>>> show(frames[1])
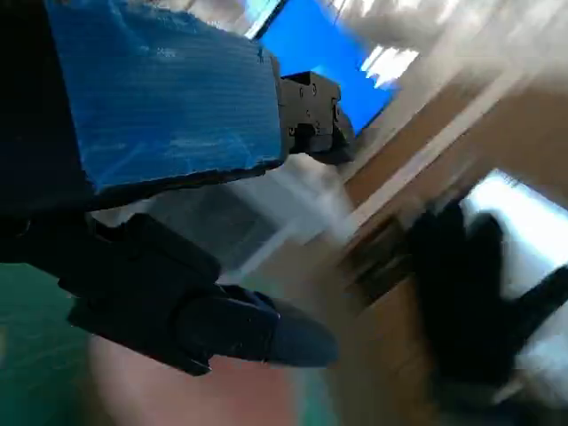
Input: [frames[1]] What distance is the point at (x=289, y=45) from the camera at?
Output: About 1.69 m.
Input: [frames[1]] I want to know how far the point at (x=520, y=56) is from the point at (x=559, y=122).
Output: About 0.71 m.
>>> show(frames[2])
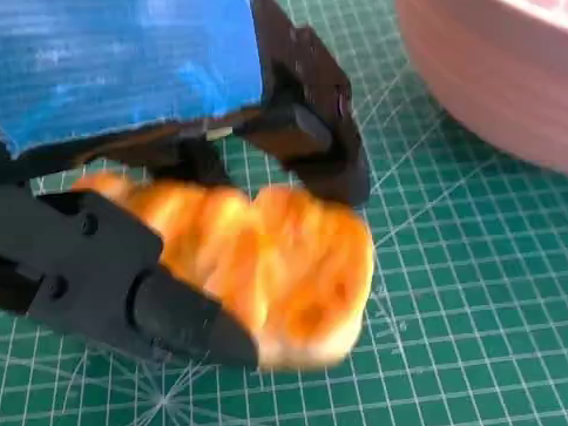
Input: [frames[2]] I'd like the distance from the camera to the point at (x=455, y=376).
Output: About 0.17 m.
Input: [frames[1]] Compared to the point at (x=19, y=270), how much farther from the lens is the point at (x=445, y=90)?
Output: About 2.60 m.
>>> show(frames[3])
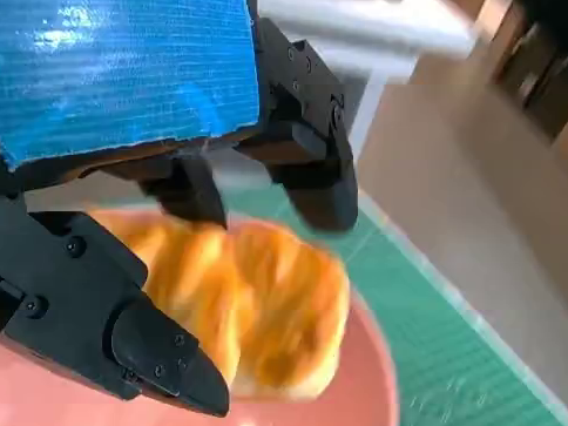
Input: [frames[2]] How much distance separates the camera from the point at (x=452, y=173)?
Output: About 0.21 m.
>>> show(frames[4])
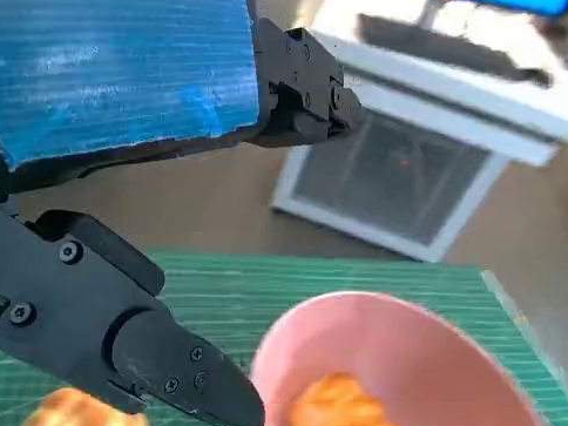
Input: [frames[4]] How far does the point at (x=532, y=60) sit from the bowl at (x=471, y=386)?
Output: About 1.12 m.
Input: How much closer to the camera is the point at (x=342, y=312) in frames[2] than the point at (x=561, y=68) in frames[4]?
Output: 1.12 m.
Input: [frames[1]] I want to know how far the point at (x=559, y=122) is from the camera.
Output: About 2.39 m.
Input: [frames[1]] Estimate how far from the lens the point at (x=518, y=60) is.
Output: About 2.73 m.
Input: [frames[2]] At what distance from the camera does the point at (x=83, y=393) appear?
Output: About 0.16 m.
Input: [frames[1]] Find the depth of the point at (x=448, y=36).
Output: About 2.86 m.
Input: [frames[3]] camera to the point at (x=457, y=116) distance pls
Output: About 2.61 m.
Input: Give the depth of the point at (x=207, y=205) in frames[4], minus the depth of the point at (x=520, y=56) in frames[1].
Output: -1.13 m.
